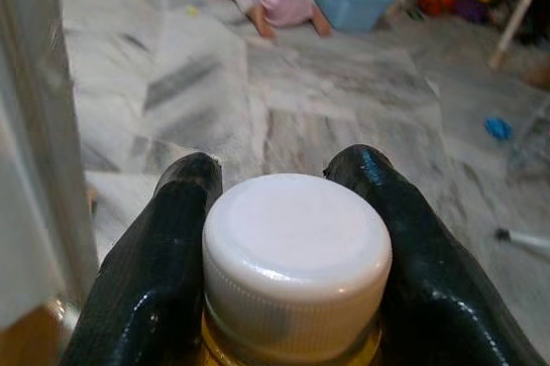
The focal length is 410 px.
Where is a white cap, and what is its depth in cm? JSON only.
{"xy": [297, 248], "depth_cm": 5.9}
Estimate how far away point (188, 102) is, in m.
1.225
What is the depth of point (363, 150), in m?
0.089
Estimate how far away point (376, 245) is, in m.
0.060
